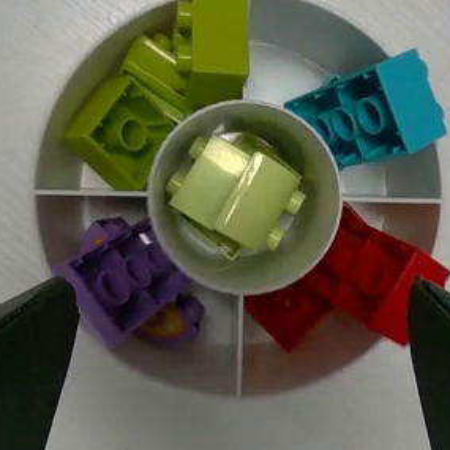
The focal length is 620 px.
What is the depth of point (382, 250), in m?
0.225
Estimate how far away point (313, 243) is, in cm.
20.6
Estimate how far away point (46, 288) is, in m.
0.135
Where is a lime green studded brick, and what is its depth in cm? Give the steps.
Pixel: (117, 131)
Edge pixels: (93, 167), (155, 100)
Apparent span = sqrt((155 - 93)^2 + (167 - 100)^2) = 91 px
True span: about 3.6 cm
Depth = focal length * true span / apparent span = 620 * 3.6 / 91 = 24.5 cm
